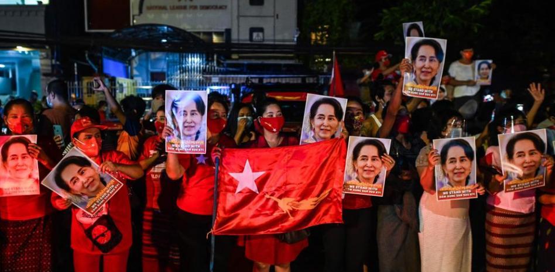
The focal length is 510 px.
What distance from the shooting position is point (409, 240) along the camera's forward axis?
4.98 meters

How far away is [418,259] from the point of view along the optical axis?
501 cm

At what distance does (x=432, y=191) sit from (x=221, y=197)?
6.01 feet

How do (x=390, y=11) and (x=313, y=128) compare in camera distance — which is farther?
(x=390, y=11)

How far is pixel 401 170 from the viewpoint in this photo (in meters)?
4.79

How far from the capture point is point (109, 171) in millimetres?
4082

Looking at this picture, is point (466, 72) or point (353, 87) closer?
point (466, 72)

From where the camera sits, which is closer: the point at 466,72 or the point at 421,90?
the point at 421,90

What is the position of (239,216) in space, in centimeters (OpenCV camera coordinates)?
(-33, 71, 450)

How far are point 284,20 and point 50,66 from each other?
10.3 m

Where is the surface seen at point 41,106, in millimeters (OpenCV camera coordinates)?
(-5615, -697, 12141)

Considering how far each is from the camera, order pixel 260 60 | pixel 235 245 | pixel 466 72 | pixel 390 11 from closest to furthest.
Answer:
pixel 235 245, pixel 466 72, pixel 390 11, pixel 260 60

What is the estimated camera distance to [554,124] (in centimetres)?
534

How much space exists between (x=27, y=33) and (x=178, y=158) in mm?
8973

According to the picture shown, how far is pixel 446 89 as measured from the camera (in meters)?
9.57

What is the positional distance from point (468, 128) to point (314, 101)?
4677 mm

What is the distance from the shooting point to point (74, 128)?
4.13m

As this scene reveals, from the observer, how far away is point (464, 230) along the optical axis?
4.54 meters

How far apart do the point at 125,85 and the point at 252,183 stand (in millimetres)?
13538

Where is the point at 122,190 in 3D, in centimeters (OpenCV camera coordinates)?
(-132, 47, 433)

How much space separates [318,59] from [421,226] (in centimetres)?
1524

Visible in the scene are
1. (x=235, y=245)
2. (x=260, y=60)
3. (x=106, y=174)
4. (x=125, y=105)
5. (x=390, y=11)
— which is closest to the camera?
(x=106, y=174)

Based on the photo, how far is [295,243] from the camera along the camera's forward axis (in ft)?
14.9
